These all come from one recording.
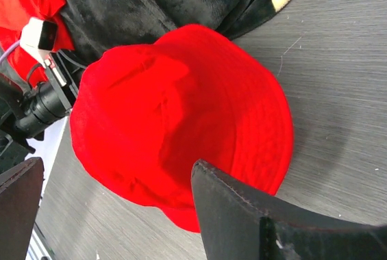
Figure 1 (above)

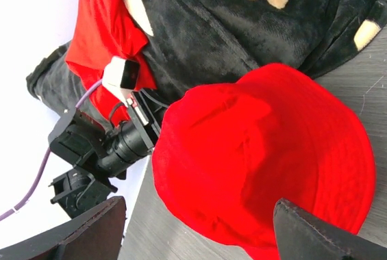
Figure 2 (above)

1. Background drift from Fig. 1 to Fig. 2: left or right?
right
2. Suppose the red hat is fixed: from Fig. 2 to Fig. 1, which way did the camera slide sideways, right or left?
right
